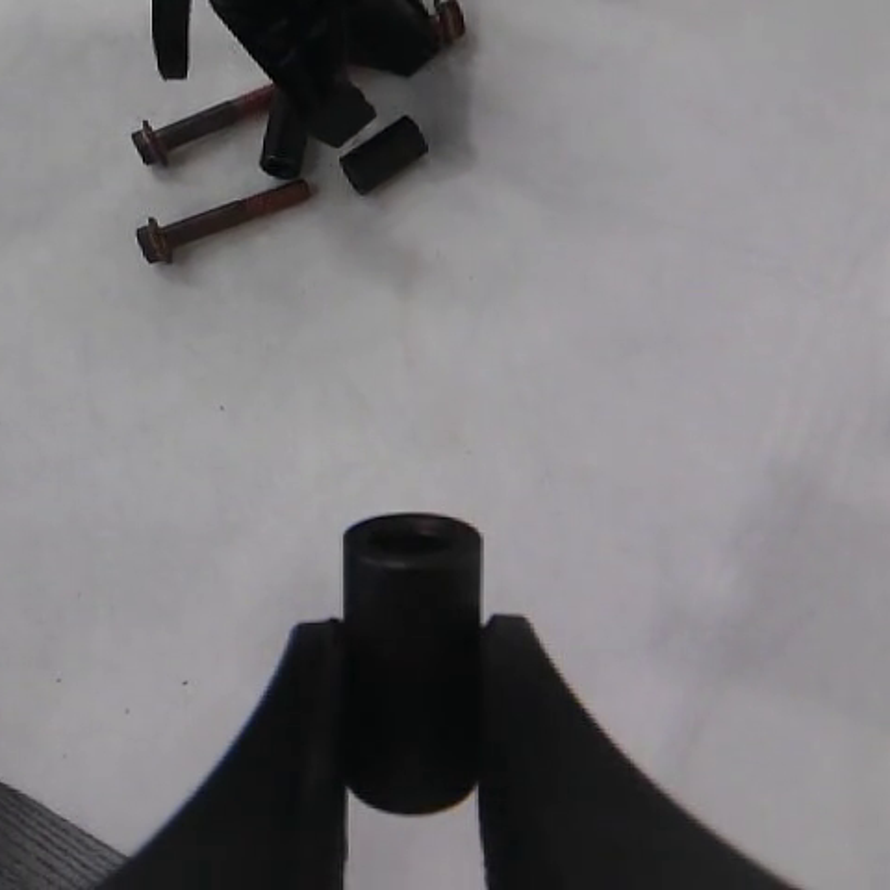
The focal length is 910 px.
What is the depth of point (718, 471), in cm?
34.6
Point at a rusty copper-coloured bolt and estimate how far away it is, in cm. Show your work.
Pixel: (160, 241)
Endpoints: (140, 245), (297, 205)
Span in pixels = √((297 − 140)² + (245 − 205)²) = 162 px
Physical span ≈ 6.8 cm
Depth = focal length × physical span ÷ span in pixels = 910 × 6.8 ÷ 162 = 38.2 cm
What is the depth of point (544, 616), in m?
0.34
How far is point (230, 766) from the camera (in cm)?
8.5
